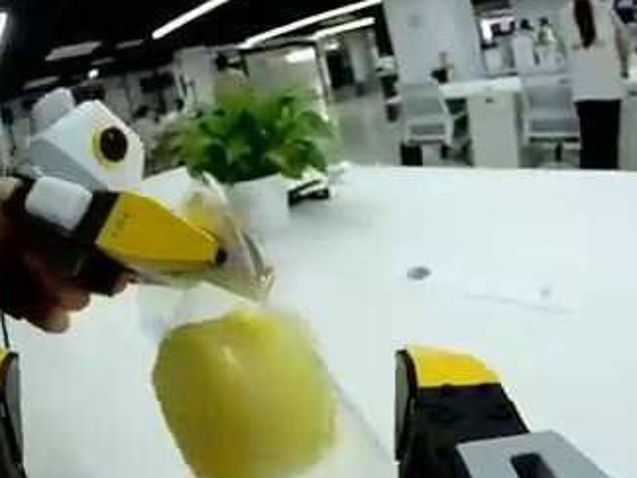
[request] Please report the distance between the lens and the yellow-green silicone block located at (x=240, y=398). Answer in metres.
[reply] Around 0.129 m.
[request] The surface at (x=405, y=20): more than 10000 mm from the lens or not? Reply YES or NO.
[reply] NO.
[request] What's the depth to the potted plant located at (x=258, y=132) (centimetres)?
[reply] 84.9 cm or so.
